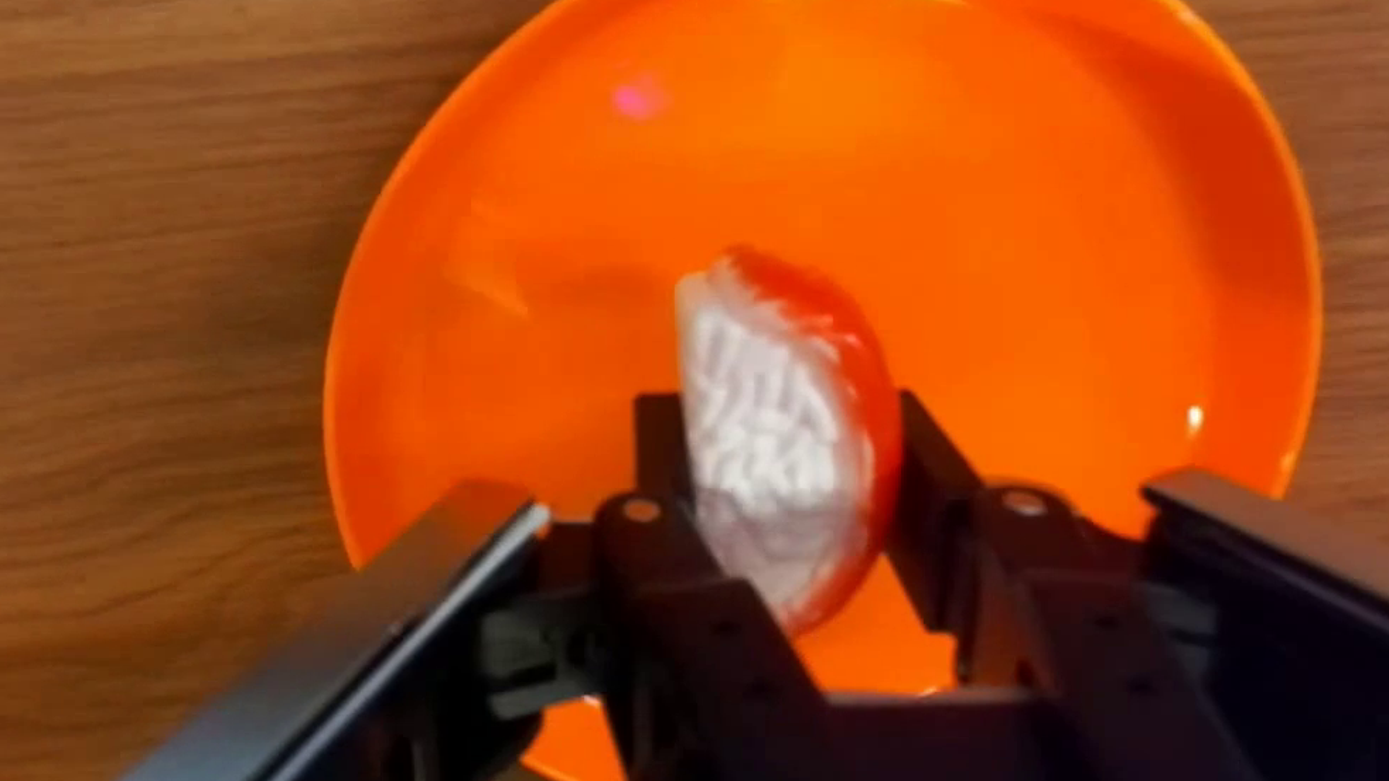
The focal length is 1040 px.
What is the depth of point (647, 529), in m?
0.12
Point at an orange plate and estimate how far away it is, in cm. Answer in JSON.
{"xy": [873, 84], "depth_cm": 19.2}
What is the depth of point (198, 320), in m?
0.20
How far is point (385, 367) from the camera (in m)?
0.20
